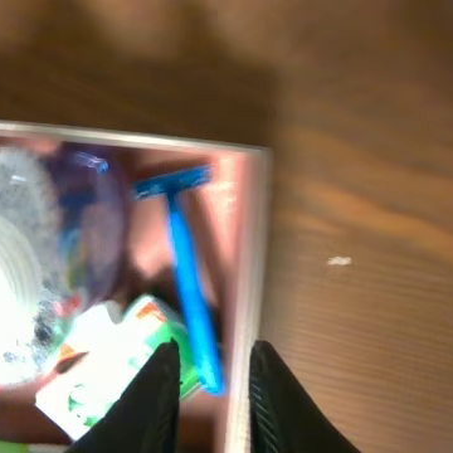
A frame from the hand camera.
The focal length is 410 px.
Q1. What is the forward (approach-axis) distance from the jaw tips to the container seen at column 224, row 205?
A1. 13.4 cm

Q2. Along the tool's pointing axis, how far past the tip is the blue razor seen at column 171, row 183?
A2. 13.4 cm

Q3. sideways move needed to align with the container seen at column 224, row 205?
A3. 0.5 cm to the right

Q4. Estimate how far the blue razor seen at column 171, row 183 sits to the left or right of the gripper tips.
A4. 2.3 cm to the left

